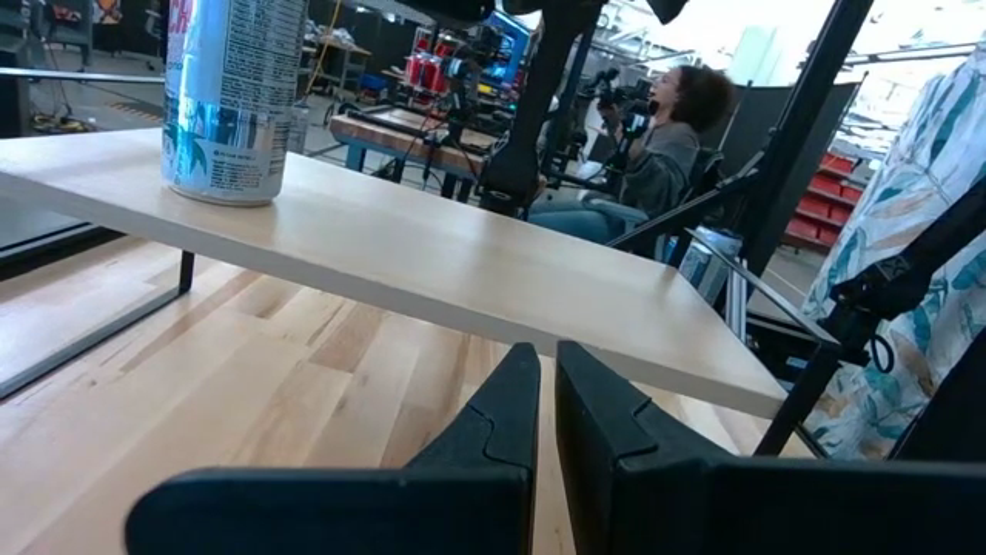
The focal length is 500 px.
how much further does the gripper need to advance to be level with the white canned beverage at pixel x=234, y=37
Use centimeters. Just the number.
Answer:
15.1
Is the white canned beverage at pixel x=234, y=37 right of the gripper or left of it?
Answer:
left
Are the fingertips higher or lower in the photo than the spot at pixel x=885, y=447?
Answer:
higher
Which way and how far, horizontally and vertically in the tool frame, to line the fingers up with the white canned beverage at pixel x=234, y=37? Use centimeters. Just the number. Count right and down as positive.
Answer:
(-12.9, -8.3)
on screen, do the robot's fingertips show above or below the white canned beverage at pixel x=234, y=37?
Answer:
below
